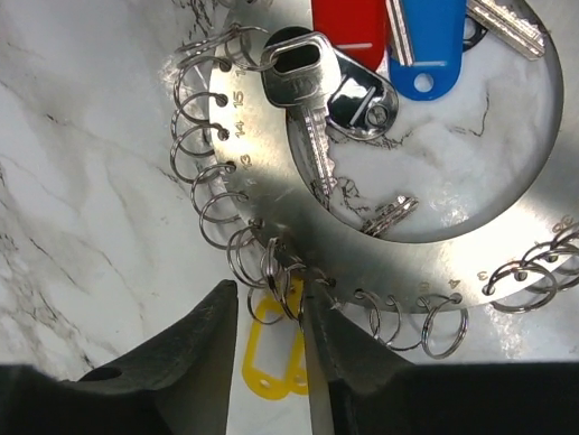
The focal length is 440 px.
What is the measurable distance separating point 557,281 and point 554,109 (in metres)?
0.060

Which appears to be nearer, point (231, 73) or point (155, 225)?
point (231, 73)

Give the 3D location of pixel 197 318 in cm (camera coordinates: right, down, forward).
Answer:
(-2.2, 2.4, 10.5)

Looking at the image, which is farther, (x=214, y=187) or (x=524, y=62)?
(x=214, y=187)

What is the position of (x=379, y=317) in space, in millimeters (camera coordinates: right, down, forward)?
(34, 38, 166)

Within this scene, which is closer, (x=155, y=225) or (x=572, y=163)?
(x=572, y=163)

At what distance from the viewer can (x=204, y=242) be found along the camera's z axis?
171 mm

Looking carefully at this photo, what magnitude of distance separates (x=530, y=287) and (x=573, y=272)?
15mm

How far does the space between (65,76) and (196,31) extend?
0.176ft

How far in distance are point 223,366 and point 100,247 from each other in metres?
0.094

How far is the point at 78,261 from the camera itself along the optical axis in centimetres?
18.1

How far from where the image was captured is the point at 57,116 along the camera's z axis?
16.8 cm

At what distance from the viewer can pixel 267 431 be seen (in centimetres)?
18.7

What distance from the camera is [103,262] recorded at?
7.07 inches

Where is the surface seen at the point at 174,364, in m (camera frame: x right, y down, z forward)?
(-0.021, 0.027, 0.078)

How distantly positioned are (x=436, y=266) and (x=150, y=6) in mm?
136

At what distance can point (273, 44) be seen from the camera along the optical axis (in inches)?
5.50

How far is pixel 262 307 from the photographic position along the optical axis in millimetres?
173

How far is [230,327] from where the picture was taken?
0.127m

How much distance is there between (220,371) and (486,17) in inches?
5.17

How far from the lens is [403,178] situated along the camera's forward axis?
155 mm
